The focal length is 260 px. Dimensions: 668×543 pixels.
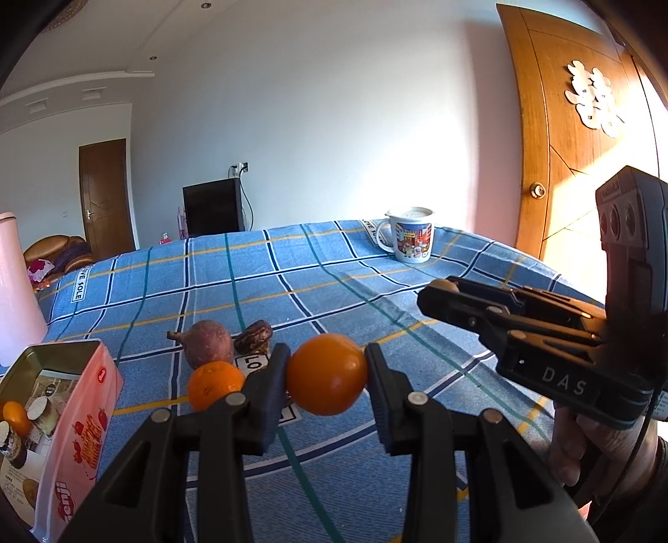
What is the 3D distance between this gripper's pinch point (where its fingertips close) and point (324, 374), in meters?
0.033

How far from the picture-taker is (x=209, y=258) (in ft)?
1.356

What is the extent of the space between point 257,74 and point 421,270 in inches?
69.94

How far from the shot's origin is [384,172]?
1.157 m

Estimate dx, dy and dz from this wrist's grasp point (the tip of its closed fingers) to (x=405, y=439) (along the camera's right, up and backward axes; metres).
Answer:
(0.024, -0.011, 0.067)

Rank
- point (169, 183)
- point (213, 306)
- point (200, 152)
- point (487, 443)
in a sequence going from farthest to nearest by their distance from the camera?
point (169, 183) → point (200, 152) → point (213, 306) → point (487, 443)

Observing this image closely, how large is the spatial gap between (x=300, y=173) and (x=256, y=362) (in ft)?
4.576

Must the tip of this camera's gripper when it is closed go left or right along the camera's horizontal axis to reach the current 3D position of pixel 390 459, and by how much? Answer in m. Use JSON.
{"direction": "right", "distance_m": 0.040}

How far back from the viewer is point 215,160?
69.39 inches

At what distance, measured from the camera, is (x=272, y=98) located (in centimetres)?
129.3

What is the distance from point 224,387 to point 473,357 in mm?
213

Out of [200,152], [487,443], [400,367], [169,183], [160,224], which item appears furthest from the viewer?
[160,224]

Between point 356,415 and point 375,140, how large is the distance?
1268 mm

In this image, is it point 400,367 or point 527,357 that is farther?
point 400,367

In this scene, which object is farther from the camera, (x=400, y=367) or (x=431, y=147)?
(x=431, y=147)

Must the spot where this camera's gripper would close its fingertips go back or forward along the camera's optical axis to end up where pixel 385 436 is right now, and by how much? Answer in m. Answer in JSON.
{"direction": "back", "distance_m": 0.059}

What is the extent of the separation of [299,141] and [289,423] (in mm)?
1511

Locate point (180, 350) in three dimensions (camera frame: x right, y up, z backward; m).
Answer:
(-0.152, -0.067, -0.229)

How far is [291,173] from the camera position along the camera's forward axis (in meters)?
1.438

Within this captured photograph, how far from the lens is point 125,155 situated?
2780 mm

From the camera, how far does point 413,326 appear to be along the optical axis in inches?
10.46

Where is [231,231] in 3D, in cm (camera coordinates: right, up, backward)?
(-64.9, 37.4, -164.0)

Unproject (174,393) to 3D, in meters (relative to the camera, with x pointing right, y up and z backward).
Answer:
(-0.129, -0.091, -0.174)

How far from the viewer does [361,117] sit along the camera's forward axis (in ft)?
3.578

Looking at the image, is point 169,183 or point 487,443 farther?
point 169,183

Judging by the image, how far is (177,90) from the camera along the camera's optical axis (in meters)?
1.758

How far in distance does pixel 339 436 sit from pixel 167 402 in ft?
0.459
